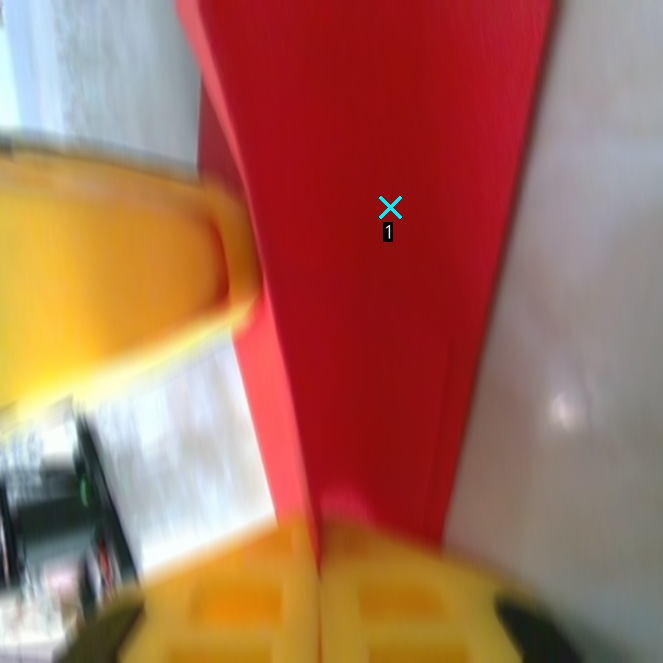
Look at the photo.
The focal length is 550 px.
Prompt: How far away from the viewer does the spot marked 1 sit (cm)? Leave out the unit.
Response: 7

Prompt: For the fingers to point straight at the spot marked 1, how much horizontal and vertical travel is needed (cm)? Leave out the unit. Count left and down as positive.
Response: [-1, -6]

